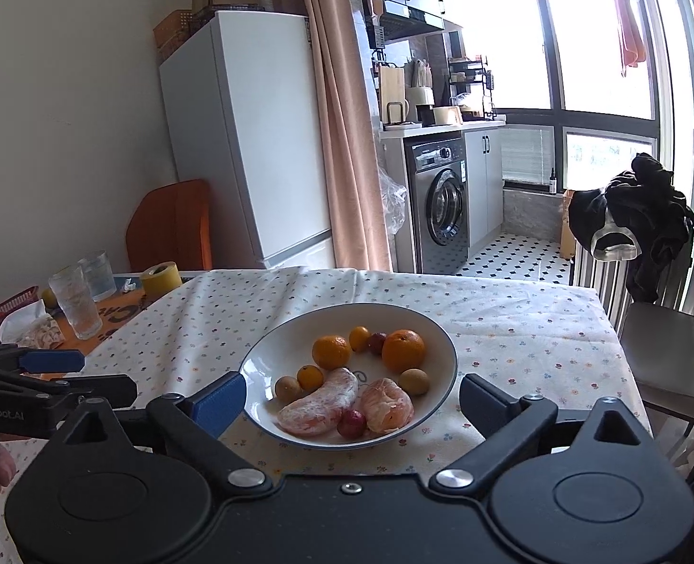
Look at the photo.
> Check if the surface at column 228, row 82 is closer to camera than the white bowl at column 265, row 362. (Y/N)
N
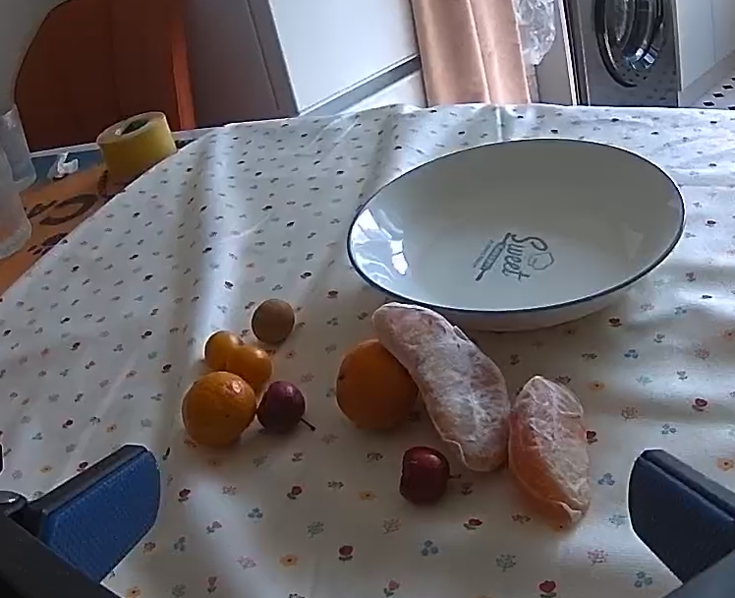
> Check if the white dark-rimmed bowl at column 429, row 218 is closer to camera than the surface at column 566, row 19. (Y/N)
Y
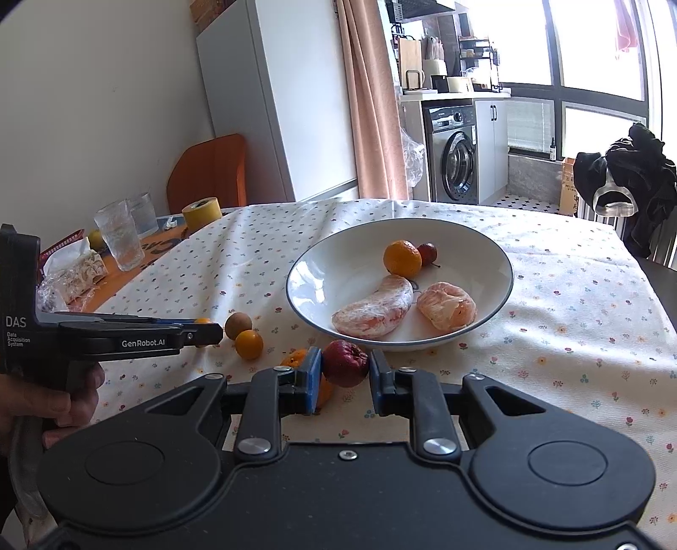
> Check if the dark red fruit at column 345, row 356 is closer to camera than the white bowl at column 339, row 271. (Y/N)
Y
